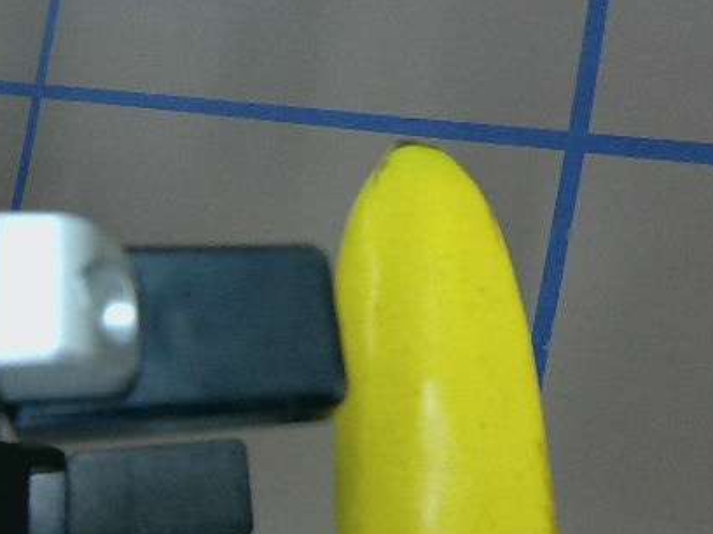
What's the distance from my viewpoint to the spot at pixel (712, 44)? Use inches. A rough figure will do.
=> 15 inches
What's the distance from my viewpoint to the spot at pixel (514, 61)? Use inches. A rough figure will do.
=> 17 inches
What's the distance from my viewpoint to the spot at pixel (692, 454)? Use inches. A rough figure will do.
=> 14 inches
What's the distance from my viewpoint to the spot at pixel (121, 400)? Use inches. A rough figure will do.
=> 3 inches
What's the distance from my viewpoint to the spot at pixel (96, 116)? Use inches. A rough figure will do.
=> 22 inches
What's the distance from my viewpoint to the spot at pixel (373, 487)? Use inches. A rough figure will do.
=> 5 inches
